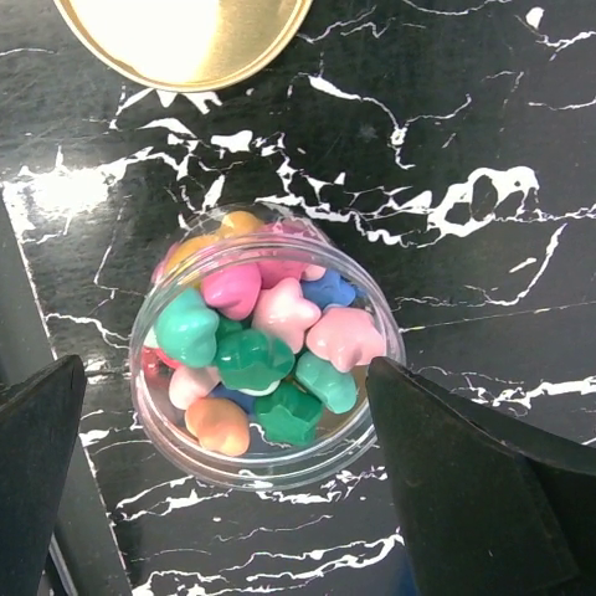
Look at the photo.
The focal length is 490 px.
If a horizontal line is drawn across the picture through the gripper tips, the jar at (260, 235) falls above it.
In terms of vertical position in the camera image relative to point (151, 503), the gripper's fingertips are further up.
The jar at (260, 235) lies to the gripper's right.
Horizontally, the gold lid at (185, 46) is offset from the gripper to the left.
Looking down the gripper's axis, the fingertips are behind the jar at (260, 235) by 3 cm.
